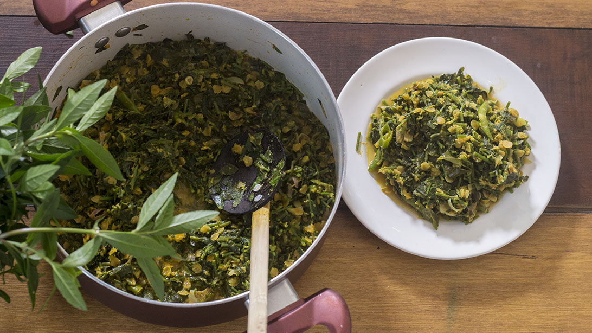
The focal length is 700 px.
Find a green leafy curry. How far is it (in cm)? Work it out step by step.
Location: (188, 143)
Edge pixels: (195, 300), (198, 39)
Size in pixels = √((198 − 195)² + (300 − 39)²) = 261 px
Actual size ≈ 26.1 cm
Distance = focal length × actual size / size in pixels = 700 × 26.1 / 261 = 70.0 cm
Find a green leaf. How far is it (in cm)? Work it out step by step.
Location: (136, 244)
Edge pixels: (97, 235), (174, 253)
Size in pixels = √((174 − 97)² + (253 − 235)²) = 79 px
Actual size ≈ 5.4 cm
Distance = focal length × actual size / size in pixels = 700 × 5.4 / 79 = 47.8 cm
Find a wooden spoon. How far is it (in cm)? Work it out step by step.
Location: (252, 199)
Edge pixels: (248, 132), (258, 331)
Size in pixels = √((258 − 248)² + (331 − 132)²) = 199 px
Actual size ≈ 19.8 cm
Distance = focal length × actual size / size in pixels = 700 × 19.8 / 199 = 69.6 cm
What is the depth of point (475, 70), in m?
0.777
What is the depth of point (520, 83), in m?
0.767
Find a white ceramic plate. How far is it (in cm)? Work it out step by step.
Location: (504, 90)
Edge pixels: (398, 44), (495, 249)
Size in pixels = √((495 − 398)² + (249 − 44)²) = 227 px
Actual size ≈ 24.7 cm
Distance = focal length × actual size / size in pixels = 700 × 24.7 / 227 = 76.2 cm
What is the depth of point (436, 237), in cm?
74.3
